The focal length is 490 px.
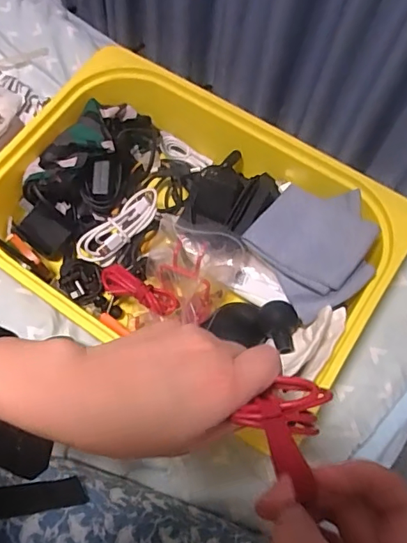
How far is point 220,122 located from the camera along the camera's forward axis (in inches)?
23.47

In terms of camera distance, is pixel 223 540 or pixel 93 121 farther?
pixel 93 121

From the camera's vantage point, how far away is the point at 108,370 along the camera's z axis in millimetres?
254

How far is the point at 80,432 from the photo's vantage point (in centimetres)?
24.5

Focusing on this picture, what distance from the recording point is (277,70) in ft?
4.390

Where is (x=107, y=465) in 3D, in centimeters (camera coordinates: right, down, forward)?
(-9.9, 19.9, 49.8)

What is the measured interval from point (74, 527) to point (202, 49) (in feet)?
4.713

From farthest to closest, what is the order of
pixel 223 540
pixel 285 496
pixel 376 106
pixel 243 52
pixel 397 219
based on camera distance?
1. pixel 243 52
2. pixel 376 106
3. pixel 397 219
4. pixel 223 540
5. pixel 285 496

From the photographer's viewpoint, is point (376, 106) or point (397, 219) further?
point (376, 106)

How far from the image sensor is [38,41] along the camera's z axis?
673 mm

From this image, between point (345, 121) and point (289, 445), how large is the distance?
109.1cm

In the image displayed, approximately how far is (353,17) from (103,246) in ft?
2.722

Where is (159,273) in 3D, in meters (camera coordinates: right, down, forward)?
(-0.050, 0.003, 0.548)

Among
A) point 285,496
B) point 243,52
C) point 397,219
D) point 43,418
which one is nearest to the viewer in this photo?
point 285,496

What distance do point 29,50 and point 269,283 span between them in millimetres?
468

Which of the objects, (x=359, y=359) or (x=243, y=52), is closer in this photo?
(x=359, y=359)

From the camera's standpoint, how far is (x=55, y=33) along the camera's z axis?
675 mm

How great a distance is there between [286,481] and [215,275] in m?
0.354

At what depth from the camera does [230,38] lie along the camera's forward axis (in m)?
1.427

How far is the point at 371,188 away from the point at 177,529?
0.390 meters

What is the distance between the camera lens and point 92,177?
587mm

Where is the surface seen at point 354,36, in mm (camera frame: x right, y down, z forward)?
(318, -496, 1080)

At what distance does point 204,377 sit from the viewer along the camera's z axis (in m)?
0.254
